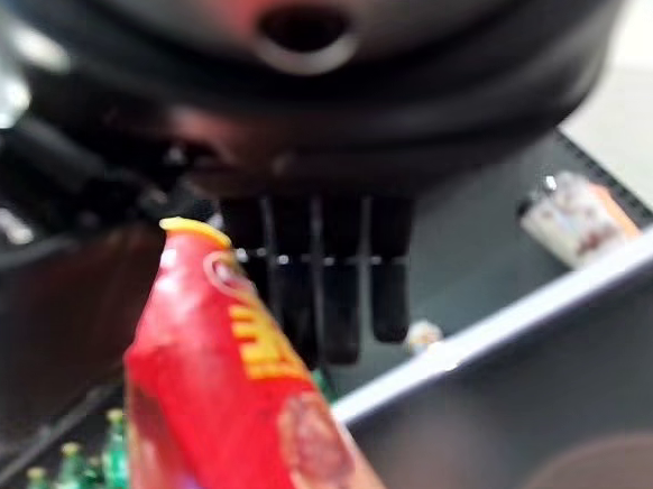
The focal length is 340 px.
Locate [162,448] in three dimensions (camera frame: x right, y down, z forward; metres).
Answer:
(-0.033, 0.041, 0.067)

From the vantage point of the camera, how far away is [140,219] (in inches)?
2.43

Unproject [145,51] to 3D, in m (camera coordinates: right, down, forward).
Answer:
(-0.026, -0.027, 0.050)

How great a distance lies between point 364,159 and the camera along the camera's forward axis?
6.5 centimetres

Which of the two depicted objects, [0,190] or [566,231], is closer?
[0,190]

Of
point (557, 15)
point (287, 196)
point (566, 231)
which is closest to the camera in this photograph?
point (557, 15)

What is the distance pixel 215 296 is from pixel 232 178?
0.034 meters

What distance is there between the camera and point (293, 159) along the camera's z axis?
6.4cm

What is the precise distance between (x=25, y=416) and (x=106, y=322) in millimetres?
24

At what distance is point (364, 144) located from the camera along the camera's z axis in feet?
0.202

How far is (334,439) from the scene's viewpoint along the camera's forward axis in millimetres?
75

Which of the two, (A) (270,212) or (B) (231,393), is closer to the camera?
(B) (231,393)

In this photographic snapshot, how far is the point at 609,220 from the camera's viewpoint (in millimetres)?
349

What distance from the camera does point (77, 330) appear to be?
61 millimetres

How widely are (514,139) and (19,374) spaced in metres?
0.098

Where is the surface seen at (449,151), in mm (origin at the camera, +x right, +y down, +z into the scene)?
(23, -17, 63)

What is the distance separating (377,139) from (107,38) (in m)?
0.042

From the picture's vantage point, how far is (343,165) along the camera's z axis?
6.6 centimetres

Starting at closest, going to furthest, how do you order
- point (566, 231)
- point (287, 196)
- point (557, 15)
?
point (557, 15) < point (287, 196) < point (566, 231)

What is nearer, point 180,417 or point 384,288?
point 180,417

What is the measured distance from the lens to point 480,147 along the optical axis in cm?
6.2

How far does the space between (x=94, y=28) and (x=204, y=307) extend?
59 millimetres

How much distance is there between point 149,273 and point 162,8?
0.148 ft
